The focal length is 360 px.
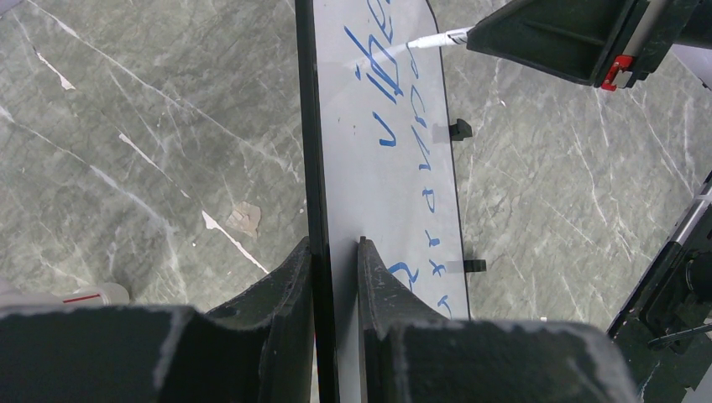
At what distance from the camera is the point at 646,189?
1.551 ft

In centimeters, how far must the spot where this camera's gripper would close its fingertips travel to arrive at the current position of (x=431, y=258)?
12.9

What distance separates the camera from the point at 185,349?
0.04m

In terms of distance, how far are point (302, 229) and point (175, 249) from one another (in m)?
0.12

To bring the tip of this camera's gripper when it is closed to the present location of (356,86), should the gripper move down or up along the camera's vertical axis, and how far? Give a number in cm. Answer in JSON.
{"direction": "up", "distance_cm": 7.2}

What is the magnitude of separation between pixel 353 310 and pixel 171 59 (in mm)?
365

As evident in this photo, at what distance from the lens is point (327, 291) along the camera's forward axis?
11.9cm

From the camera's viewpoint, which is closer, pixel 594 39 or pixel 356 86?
pixel 356 86

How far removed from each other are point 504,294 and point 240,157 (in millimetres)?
330

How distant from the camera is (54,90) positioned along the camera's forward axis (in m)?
0.35

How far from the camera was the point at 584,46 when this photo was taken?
0.21m

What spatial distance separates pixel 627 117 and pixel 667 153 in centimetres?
7.5

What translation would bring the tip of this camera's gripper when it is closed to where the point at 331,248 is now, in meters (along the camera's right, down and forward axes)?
(-0.002, -0.002, -0.024)

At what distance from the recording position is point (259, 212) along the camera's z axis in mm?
373

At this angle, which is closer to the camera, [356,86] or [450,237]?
[356,86]

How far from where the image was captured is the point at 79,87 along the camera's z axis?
14.00 inches

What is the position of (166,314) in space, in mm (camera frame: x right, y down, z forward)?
(-18, 11, 34)

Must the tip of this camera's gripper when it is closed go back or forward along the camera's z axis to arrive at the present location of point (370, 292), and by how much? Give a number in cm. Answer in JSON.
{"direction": "back", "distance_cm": 5.9}

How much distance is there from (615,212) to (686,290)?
5.03 inches

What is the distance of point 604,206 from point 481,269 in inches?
8.06

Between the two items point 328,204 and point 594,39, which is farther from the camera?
point 594,39

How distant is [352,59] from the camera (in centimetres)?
16.7

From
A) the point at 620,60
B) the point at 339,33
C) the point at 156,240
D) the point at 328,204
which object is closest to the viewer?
the point at 328,204

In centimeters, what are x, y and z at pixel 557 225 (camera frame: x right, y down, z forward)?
(24.6, 2.6, 43.9)

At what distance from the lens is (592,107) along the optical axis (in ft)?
1.55

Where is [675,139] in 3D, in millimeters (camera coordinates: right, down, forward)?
(441, -88, 493)

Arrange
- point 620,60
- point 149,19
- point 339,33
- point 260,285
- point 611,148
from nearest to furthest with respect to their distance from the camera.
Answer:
point 260,285
point 339,33
point 620,60
point 149,19
point 611,148
